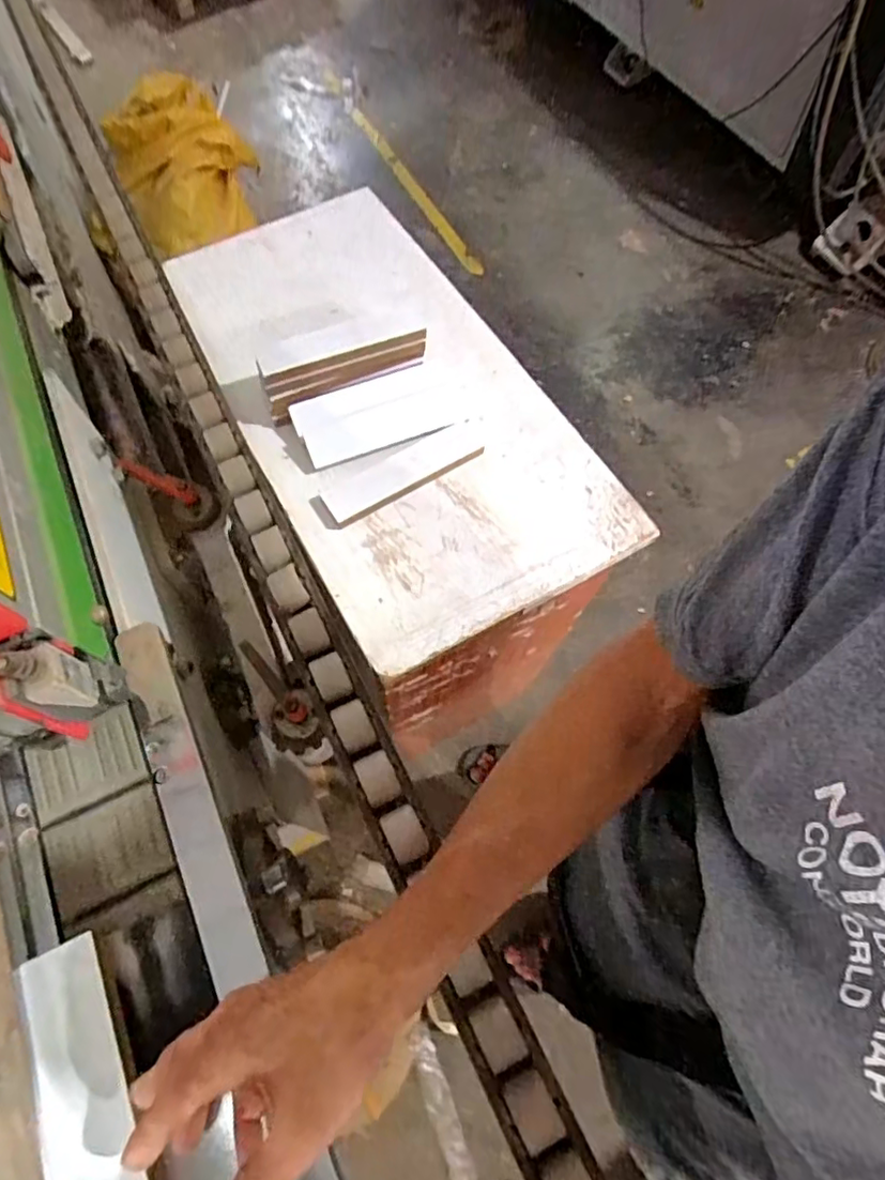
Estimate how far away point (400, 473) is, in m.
0.700
